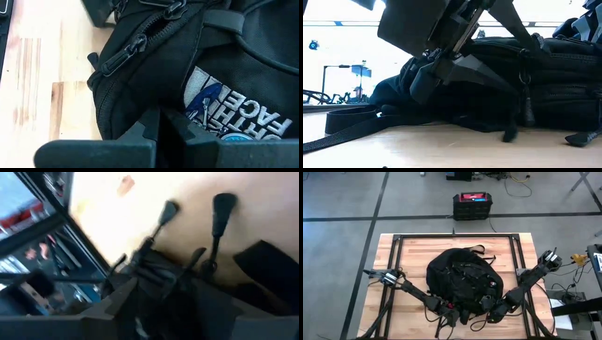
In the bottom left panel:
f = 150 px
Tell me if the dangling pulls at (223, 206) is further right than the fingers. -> yes
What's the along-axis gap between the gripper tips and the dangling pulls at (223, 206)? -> 1.3 centimetres
